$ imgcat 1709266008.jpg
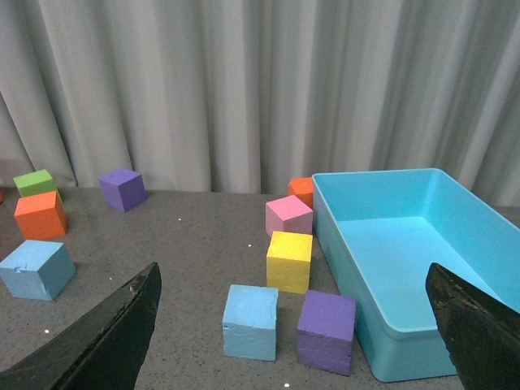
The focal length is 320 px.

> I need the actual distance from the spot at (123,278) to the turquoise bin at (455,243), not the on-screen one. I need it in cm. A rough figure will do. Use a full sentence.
The segment joining the spot at (123,278) and the turquoise bin at (455,243) has a length of 53 cm.
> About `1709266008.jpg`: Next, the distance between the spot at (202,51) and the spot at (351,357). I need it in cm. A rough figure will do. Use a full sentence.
Between the spot at (202,51) and the spot at (351,357), the distance is 55 cm.
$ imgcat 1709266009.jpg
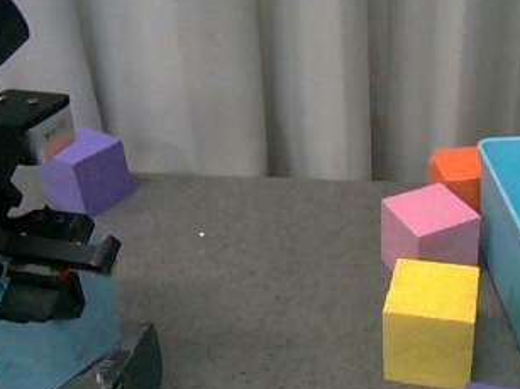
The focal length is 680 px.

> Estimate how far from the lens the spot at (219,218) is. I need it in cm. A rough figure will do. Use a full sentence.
From where the picture was taken, the spot at (219,218) is about 65 cm away.
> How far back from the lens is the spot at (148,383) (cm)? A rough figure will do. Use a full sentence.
Judging by eye, the spot at (148,383) is 10 cm from the camera.
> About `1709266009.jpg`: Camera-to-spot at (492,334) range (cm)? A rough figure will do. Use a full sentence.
The spot at (492,334) has a depth from the camera of 48 cm.
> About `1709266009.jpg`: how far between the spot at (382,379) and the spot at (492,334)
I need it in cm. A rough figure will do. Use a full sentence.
distance from the spot at (382,379) to the spot at (492,334) is roughly 9 cm
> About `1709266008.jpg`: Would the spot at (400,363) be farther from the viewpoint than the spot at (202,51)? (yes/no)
no
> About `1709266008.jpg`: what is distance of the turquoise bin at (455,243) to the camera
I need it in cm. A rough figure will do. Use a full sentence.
The camera depth at the turquoise bin at (455,243) is 53 cm.
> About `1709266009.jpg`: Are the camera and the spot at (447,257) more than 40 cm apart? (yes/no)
yes
